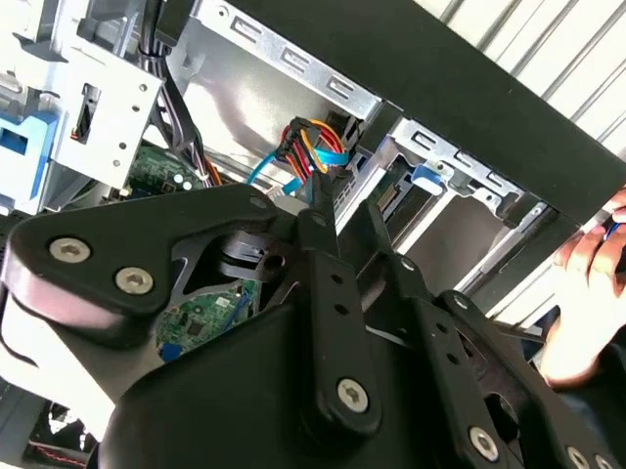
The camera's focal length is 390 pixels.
the spot at pixel (378,21) camera depth (centimetres) = 15.0
the spot at pixel (535,163) ↔ the spot at pixel (606,349) distance (centimetres) = 49.2
sensor-to-spot at pixel (535,163) distance (centimetres) = 18.5
